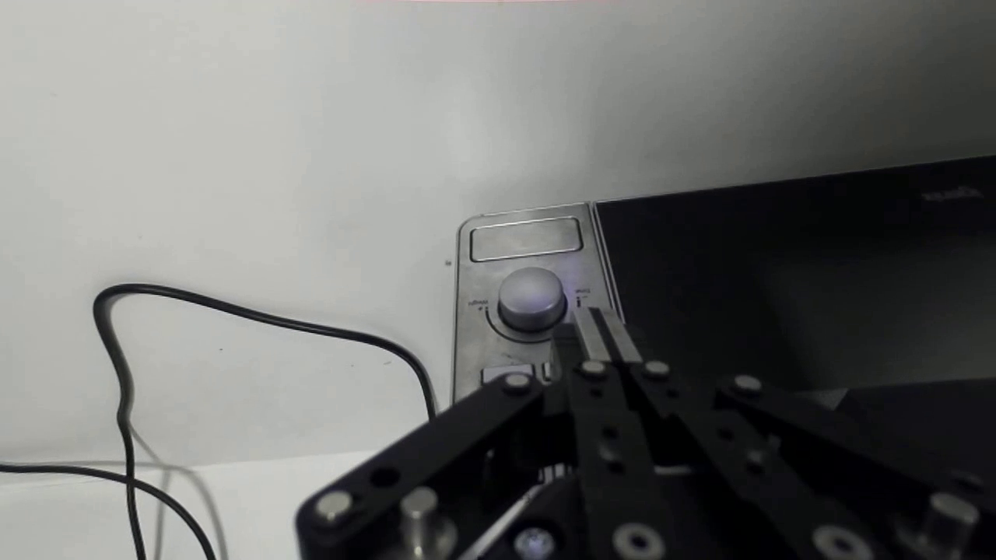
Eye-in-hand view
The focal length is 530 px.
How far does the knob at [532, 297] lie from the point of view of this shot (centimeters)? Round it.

25 centimeters.

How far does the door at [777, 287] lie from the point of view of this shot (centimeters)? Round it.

25 centimeters.

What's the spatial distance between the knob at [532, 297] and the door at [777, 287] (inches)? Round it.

4 inches.

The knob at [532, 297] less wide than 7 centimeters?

Yes.

